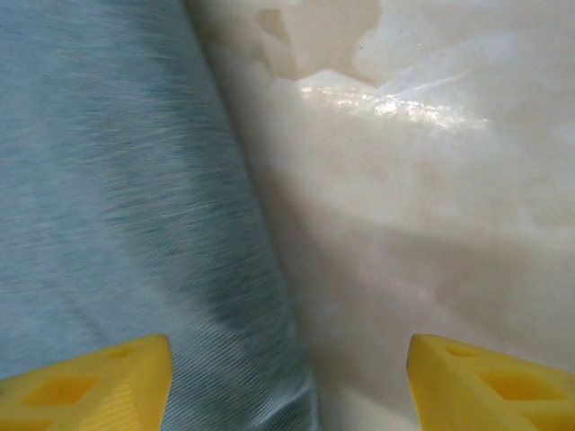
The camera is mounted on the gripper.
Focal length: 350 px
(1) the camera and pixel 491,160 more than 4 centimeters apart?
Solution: Yes.
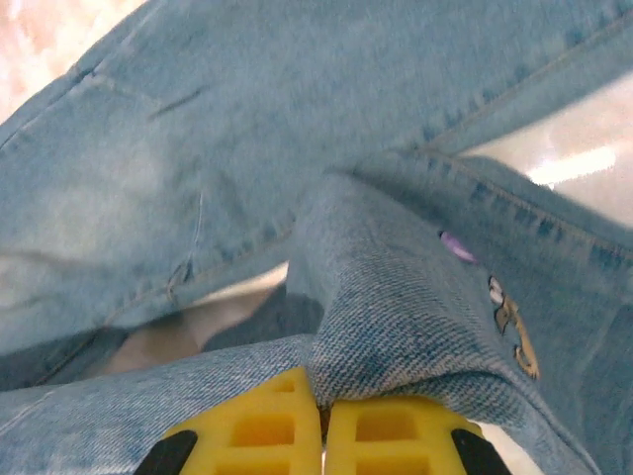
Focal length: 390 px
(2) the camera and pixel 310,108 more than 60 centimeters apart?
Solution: No.
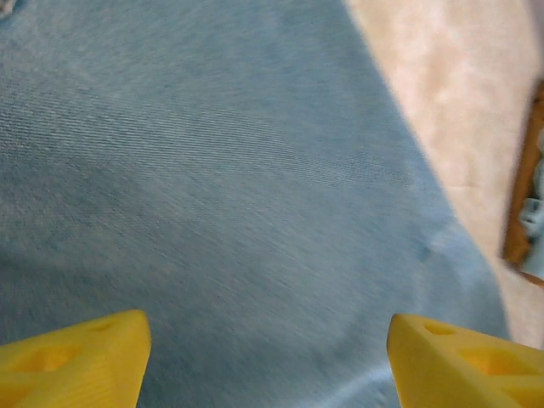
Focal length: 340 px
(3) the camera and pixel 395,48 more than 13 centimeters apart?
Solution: Yes.
